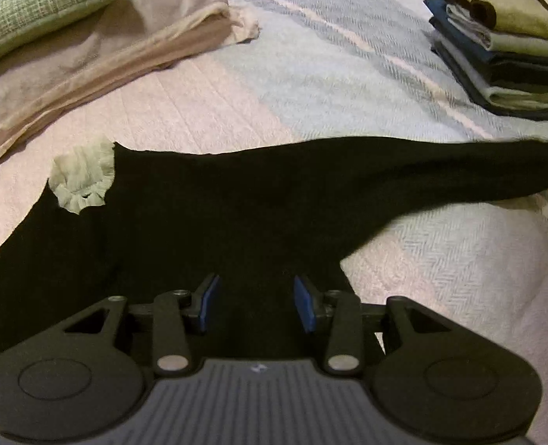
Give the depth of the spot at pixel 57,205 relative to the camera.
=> About 0.262 m.
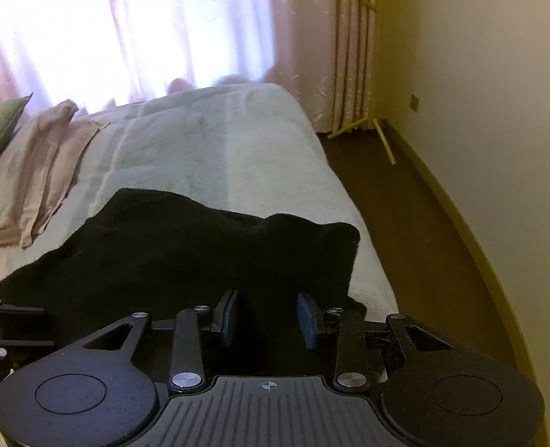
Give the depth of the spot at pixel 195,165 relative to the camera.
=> About 0.649 m.
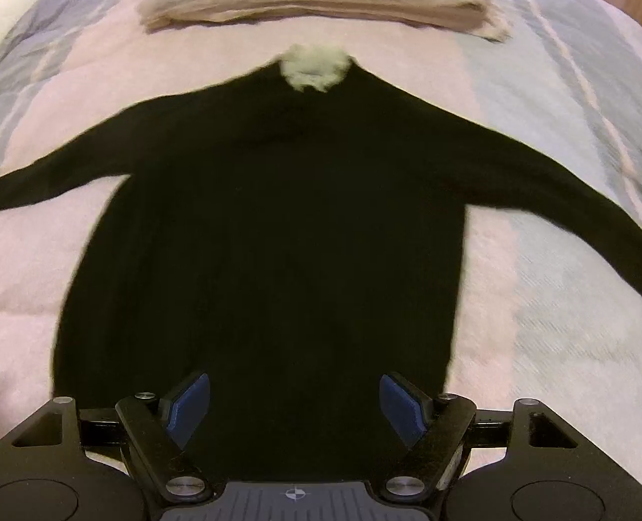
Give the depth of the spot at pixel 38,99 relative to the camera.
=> About 0.561 m.
